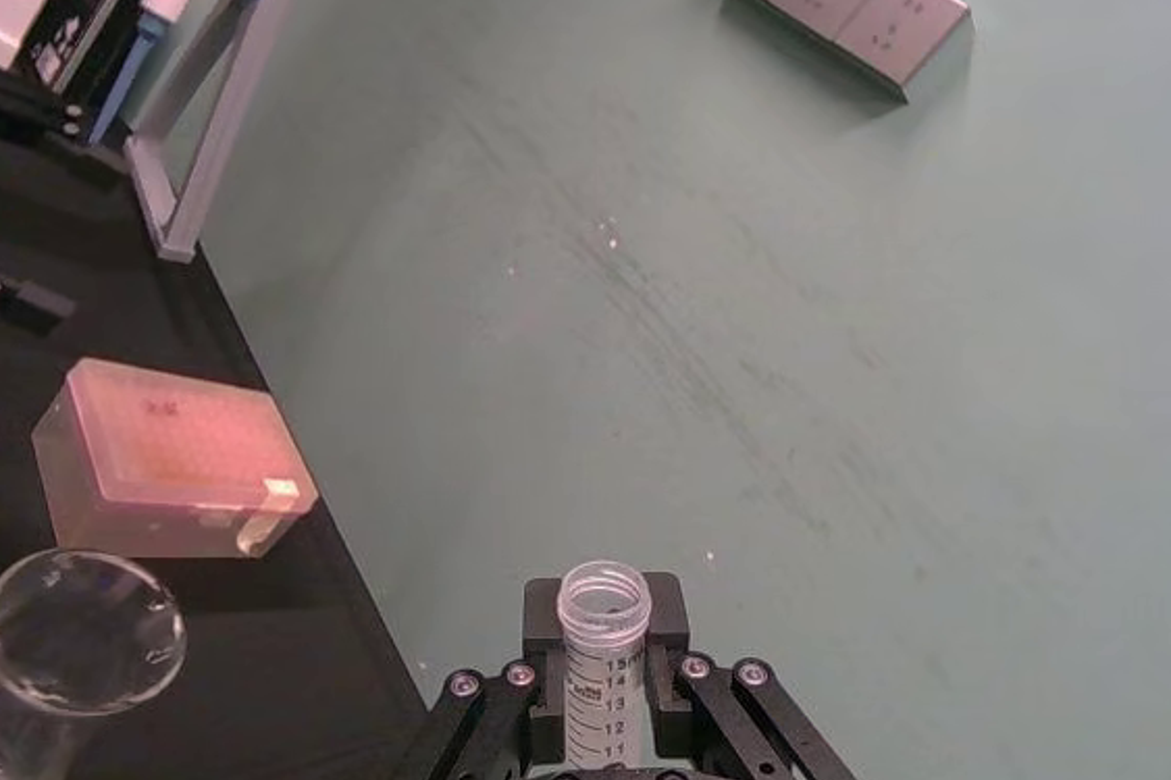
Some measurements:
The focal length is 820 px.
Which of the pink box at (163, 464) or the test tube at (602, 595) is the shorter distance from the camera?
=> the test tube
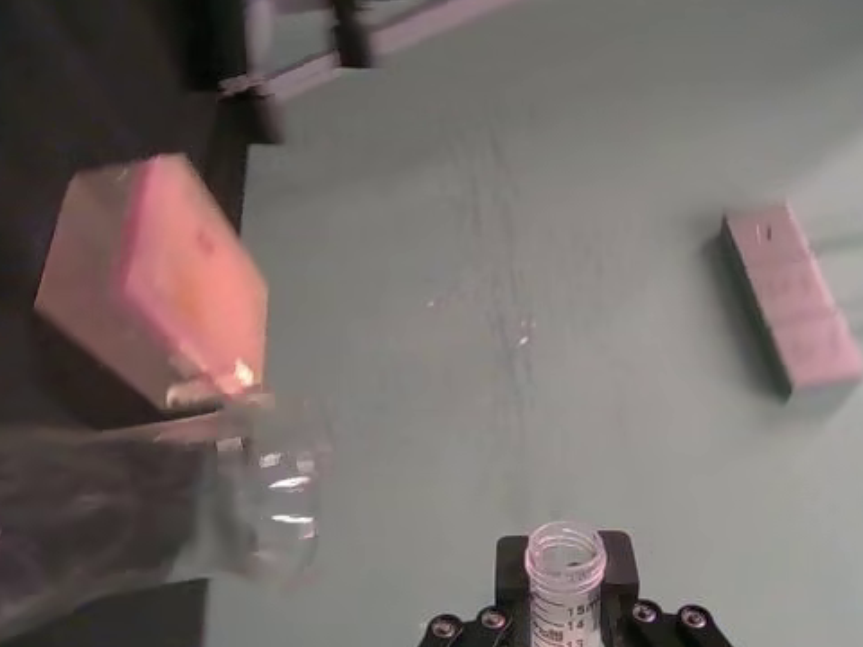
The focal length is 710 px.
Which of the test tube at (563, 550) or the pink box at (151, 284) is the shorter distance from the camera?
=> the test tube
